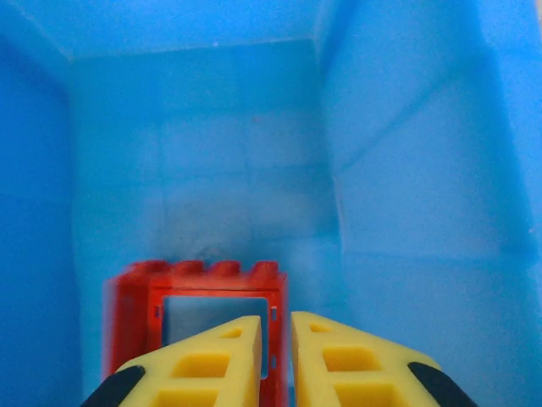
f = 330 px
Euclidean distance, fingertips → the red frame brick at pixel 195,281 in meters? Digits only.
0.032

